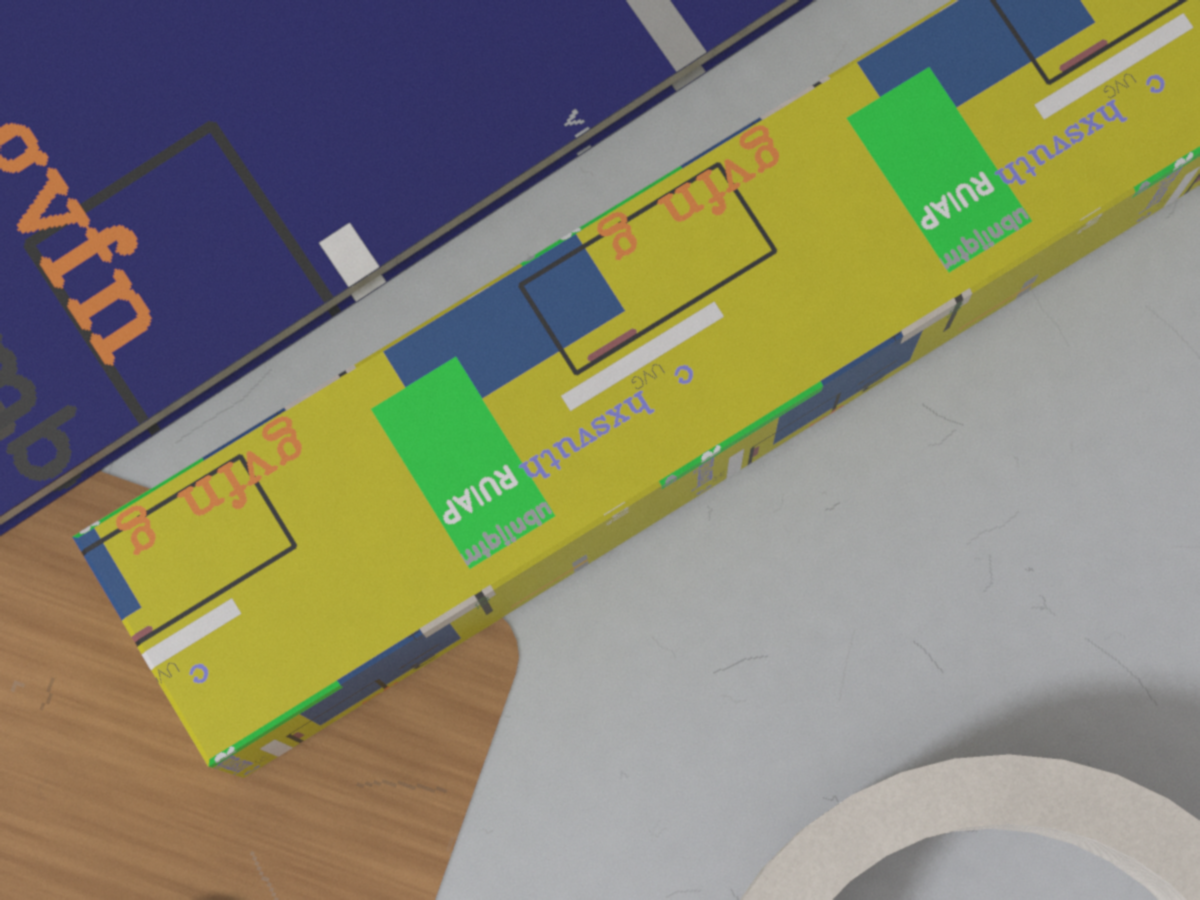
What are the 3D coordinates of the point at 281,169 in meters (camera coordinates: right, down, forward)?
(-0.053, -0.046, 0.455)

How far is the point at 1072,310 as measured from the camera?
1.511ft

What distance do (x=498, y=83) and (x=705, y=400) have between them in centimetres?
7.2

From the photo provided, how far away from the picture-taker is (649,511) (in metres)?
0.439

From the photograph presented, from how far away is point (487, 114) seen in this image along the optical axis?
456 millimetres

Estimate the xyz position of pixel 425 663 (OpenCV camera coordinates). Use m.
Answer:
(-0.029, 0.035, 0.450)

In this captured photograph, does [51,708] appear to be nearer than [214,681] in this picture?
No

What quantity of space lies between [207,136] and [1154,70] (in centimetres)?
15.4

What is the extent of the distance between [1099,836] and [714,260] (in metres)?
0.107

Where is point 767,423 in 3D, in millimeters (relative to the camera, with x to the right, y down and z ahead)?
(26, -4, 425)

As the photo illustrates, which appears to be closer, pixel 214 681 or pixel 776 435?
pixel 214 681

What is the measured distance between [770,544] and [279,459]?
0.086 m

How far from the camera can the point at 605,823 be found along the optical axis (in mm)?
448

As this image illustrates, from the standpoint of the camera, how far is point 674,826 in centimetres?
44.8

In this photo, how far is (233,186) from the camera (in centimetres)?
45.5

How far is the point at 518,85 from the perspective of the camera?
1.498 ft

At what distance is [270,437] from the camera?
0.422 meters

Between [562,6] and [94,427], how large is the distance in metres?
0.104

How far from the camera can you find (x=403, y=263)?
463mm

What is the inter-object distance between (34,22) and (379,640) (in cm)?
12.6
